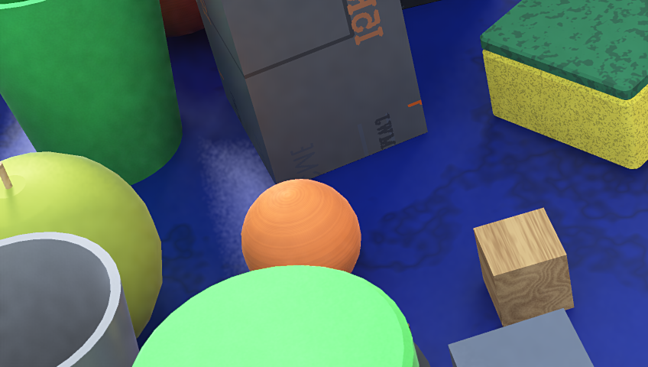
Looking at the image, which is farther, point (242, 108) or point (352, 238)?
point (242, 108)

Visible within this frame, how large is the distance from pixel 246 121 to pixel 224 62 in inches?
1.02

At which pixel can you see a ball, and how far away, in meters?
(301, 228), 0.516 meters

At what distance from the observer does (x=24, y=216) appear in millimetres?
495

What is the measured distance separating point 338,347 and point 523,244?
0.158 meters

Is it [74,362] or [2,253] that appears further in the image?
[2,253]

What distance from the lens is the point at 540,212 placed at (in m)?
0.516

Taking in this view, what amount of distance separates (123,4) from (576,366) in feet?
0.742

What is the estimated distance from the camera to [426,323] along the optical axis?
0.523 metres

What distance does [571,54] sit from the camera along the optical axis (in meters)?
0.555

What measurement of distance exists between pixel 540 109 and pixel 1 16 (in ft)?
0.672

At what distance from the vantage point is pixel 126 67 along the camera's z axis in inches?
22.80

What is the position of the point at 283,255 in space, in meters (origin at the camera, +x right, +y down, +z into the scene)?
(-0.014, 0.025, 0.517)

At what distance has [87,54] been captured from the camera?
1.853 ft

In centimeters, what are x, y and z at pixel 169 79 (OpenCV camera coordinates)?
(-6.3, -4.2, 61.1)

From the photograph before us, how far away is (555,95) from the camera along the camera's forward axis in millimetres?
563

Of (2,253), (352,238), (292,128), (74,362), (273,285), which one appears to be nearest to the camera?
(273,285)

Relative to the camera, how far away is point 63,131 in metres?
0.591
